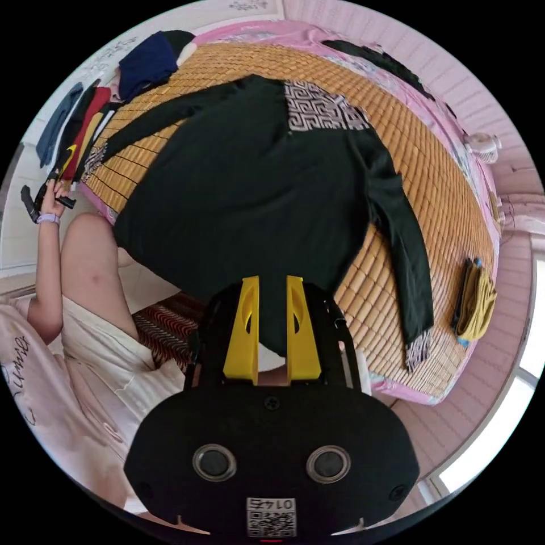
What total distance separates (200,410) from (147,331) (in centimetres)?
50.2

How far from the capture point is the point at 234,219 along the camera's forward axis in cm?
26.5

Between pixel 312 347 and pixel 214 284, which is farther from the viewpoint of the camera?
pixel 214 284

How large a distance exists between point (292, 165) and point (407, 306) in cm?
40.7

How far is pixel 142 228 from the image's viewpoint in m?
0.249

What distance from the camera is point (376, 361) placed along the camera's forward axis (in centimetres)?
31.8

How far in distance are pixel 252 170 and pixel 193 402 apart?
1.073 feet

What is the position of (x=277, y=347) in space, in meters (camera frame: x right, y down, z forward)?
(0.009, 0.135, 0.295)

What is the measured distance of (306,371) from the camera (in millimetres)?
58

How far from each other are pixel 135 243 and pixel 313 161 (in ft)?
1.323

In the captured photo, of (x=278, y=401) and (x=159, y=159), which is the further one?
(x=159, y=159)

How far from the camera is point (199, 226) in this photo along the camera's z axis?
0.854 ft

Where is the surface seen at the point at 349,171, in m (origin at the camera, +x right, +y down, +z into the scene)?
(0.166, -0.232, 0.278)

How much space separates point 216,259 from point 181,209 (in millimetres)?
120

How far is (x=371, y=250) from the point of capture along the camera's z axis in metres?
0.296

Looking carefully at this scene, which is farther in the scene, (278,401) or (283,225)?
(283,225)

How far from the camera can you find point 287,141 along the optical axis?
0.258 metres

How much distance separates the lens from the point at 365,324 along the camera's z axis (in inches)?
12.07

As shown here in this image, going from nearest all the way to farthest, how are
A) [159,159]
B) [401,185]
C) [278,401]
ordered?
[278,401] → [159,159] → [401,185]

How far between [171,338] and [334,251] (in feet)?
1.577

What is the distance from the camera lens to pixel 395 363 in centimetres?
32.1

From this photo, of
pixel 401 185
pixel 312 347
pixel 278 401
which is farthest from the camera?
pixel 401 185

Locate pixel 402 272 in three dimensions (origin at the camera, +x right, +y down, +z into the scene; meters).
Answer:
(0.295, -0.013, 0.290)
